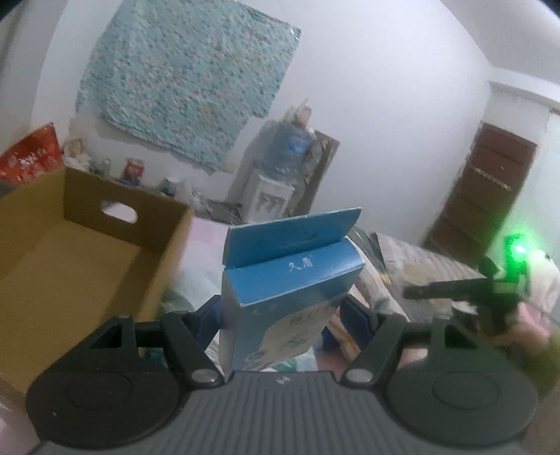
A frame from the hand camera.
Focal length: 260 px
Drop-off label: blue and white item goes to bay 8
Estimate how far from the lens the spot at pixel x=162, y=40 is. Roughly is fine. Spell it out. One hundred twenty-four centimetres
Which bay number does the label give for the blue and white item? The label says it goes to bay 8.
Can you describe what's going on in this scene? A gripper with two dark fingers is around a blue and white item above a cluttered surface. A large cardboard box stands on the left, a water dispenser with a clear bottle is in the background, and a blurry object with a green glow is on the right. The room has pale walls, with a bluish textured panel on one and a brown door on the right.
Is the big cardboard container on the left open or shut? It is open at the top.
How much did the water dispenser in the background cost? Can't tell from the photo.
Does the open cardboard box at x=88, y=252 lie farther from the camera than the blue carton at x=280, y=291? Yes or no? Yes
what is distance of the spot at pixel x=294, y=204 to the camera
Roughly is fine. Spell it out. Two hundred one centimetres
